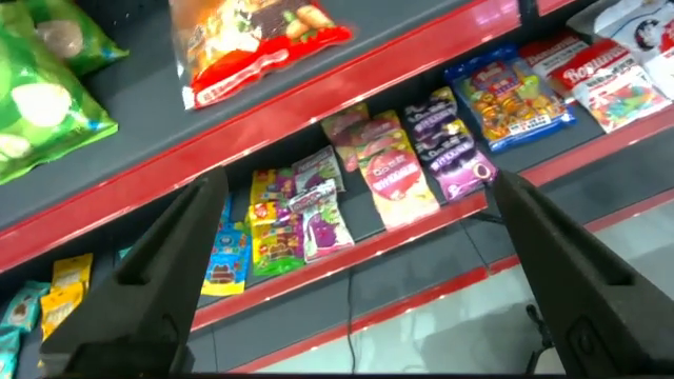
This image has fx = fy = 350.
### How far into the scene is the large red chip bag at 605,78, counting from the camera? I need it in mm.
Approx. 653 mm

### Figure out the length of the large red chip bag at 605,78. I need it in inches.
Approx. 6.5 in

